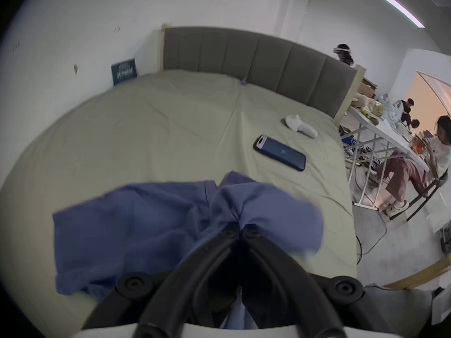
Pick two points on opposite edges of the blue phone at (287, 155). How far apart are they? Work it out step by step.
Physical size ≈ 15.1 cm
Edge pixels: (256, 140), (305, 165)
Size in the image = √((305 − 256)² + (165 − 140)²) = 55 px
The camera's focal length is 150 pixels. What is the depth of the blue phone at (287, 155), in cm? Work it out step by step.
Depth = focal length × physical size ÷ size in the image = 150 × 15.1 ÷ 55 = 41.2 cm
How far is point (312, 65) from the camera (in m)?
0.552
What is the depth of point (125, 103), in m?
0.434
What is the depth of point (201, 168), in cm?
30.4
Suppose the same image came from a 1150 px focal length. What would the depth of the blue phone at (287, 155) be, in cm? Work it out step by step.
Depth = focal length × physical size ÷ size in the image = 1150 × 15.1 ÷ 55 = 315.7 cm
